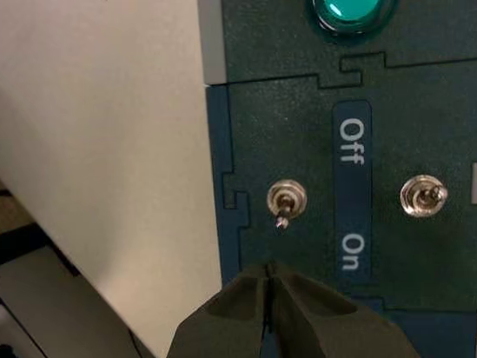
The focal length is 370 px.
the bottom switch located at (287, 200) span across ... 2 centimetres
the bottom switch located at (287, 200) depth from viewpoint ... 16 centimetres
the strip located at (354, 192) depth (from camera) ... 16 centimetres
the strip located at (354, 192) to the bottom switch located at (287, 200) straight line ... 3 centimetres
